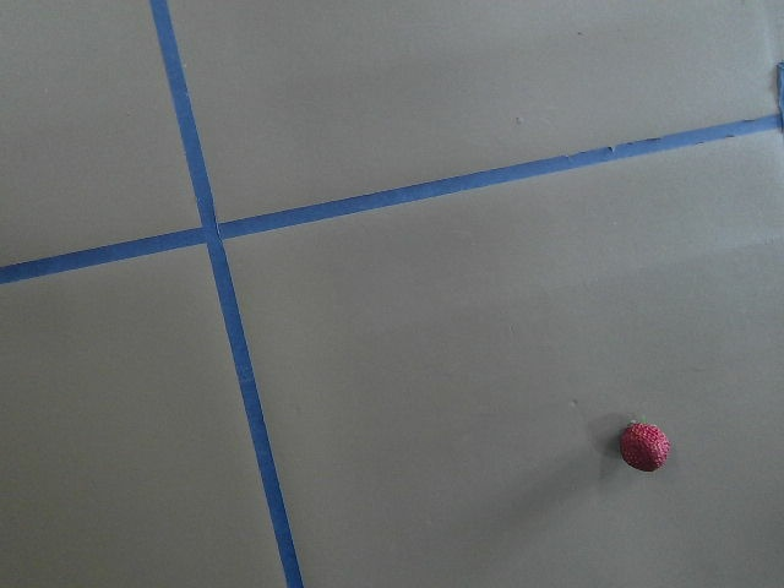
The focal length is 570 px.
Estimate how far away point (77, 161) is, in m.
0.335
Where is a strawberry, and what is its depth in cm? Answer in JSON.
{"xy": [643, 441], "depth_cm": 36.3}
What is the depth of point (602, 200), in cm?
38.1
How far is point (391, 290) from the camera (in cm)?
36.3
